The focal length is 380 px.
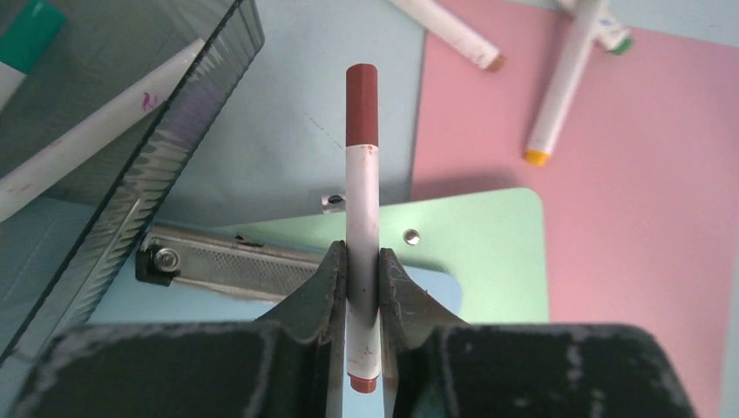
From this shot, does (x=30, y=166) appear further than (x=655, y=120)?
No

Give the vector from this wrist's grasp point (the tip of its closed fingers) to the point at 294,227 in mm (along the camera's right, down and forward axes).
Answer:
(-36, -9, 34)

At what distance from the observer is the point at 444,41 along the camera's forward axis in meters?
0.198

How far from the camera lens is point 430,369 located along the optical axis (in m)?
0.032

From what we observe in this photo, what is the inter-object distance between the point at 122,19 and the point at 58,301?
0.414ft

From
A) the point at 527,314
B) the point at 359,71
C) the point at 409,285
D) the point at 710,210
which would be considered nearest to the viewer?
the point at 409,285

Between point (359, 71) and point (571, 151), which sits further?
point (571, 151)

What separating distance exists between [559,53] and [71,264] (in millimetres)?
252

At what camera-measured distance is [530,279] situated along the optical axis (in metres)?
0.205

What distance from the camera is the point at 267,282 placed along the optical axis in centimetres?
17.9

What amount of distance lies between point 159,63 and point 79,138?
1.93 inches

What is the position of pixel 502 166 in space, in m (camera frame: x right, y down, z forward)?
(0.073, -0.024, 0.209)

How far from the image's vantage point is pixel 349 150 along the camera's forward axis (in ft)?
0.454

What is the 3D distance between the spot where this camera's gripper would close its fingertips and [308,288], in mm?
52

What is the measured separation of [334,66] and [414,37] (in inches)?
1.82

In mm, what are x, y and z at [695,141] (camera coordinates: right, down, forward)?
(202, -43, 231)

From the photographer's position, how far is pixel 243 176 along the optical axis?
189 millimetres

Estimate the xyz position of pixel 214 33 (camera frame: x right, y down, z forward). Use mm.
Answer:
(-56, -63, 133)

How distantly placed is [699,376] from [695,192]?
4.71 inches

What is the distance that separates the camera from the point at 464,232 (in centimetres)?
19.6

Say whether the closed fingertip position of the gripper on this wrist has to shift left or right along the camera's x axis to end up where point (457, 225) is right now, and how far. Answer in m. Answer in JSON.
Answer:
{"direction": "right", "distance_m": 0.047}

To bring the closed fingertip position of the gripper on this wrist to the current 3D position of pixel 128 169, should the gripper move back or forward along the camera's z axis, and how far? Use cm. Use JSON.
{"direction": "back", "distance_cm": 2.0}

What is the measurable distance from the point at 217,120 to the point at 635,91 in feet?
0.783

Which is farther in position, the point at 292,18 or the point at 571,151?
the point at 571,151

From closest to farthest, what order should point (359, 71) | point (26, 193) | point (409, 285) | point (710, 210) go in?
1. point (409, 285)
2. point (359, 71)
3. point (26, 193)
4. point (710, 210)

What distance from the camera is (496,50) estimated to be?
192 mm

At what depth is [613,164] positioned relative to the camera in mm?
221
